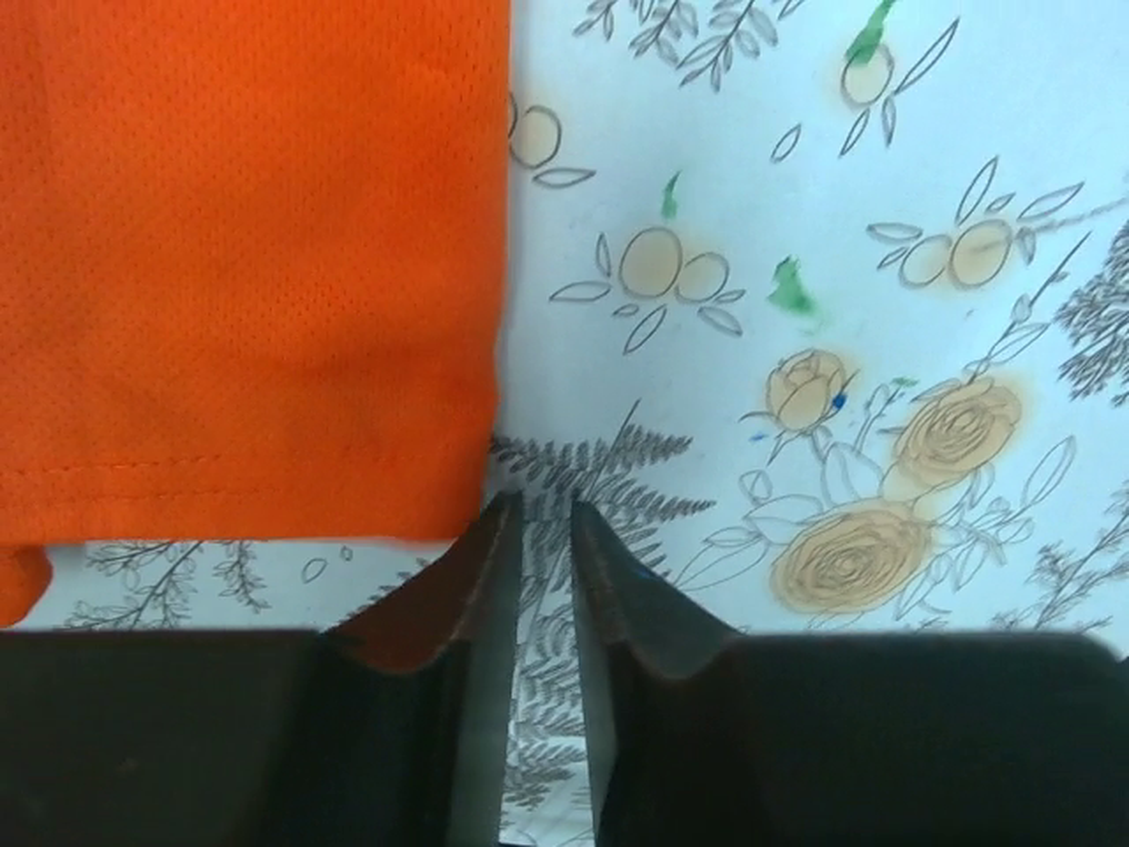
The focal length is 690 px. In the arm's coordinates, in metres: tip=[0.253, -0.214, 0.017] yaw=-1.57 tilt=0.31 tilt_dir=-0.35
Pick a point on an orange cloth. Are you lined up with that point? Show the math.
Orange cloth: pixel (253, 189)
Going straight down, the gripper lands at: (543, 508)
Offset right in the picture ≈ -0.043 m
Offset up in the picture ≈ 0.071 m
Picture right, in the arm's axes = (cos(yaw), sin(yaw)) = (cos(-1.57), sin(-1.57)) = (0.001, -1.000)
Picture up, in the arm's axes = (-sin(yaw), cos(yaw)) = (1.000, 0.001)
Move = offset right × picture right + offset up × picture up = -0.043 × (0.001, -1.000) + 0.071 × (1.000, 0.001) = (0.071, 0.043) m
Target = tip + move = (0.253, -0.214) + (0.071, 0.043) = (0.324, -0.171) m
Length of the move = √(0.071² + 0.043²) = 0.083 m
Lined up (within 0.02 m)? 0.083 ≥ 0.02, so no
